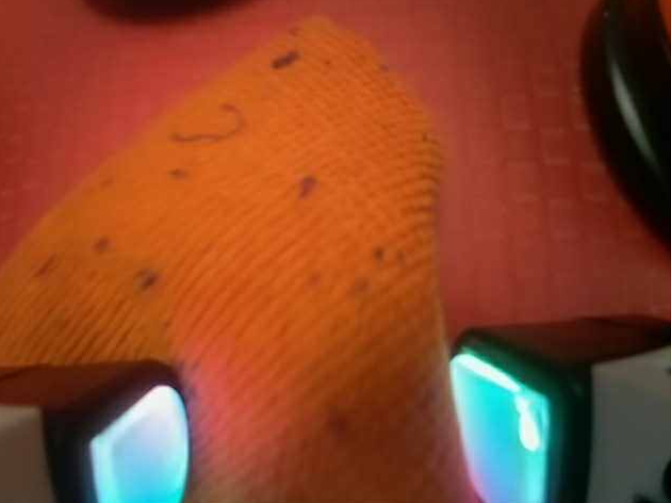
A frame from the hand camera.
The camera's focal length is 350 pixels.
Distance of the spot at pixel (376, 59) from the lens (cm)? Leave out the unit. 8.0
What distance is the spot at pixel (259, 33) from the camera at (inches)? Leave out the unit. 3.2
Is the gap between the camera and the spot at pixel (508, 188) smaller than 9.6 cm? yes
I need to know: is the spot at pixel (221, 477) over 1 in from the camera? yes
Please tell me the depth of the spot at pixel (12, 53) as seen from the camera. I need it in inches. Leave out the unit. 3.2
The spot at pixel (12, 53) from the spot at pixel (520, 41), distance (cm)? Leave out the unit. 13.0
